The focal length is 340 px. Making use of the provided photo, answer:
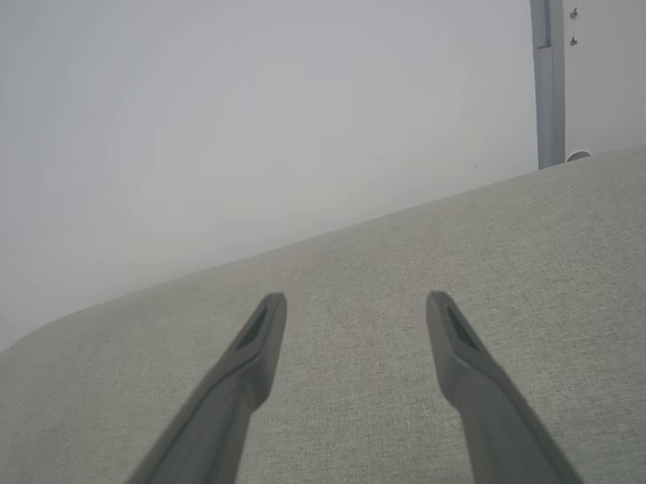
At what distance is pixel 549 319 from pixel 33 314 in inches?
39.33

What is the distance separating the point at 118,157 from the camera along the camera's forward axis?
584mm

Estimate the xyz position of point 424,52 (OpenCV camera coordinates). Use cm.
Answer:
(14.6, -27.3, 47.8)

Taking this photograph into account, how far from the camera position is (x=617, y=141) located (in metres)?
0.530

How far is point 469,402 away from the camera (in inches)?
2.98

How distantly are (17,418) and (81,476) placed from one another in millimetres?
194

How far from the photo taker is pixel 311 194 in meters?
0.604

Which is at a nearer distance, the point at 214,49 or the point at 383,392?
the point at 383,392

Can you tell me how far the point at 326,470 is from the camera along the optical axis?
212mm

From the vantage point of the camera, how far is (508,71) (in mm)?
481

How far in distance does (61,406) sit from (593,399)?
19.49 inches

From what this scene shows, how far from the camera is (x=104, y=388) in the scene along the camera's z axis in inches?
14.69

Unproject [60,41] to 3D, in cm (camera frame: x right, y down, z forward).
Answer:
(-36.9, -28.3, 49.0)

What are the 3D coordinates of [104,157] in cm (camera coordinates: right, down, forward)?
(-35.8, -14.0, 58.3)

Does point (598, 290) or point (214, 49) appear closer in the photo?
point (598, 290)

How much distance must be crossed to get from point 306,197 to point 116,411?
40.0 cm

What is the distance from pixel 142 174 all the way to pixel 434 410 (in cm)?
58.4

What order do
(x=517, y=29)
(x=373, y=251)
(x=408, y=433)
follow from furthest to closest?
(x=517, y=29) → (x=373, y=251) → (x=408, y=433)

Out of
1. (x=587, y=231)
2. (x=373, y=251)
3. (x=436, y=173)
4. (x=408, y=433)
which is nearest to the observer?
(x=408, y=433)

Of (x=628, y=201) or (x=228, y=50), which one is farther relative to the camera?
(x=228, y=50)

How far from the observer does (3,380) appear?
503 millimetres

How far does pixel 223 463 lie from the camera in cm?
6.7

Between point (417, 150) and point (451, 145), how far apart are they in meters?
0.055
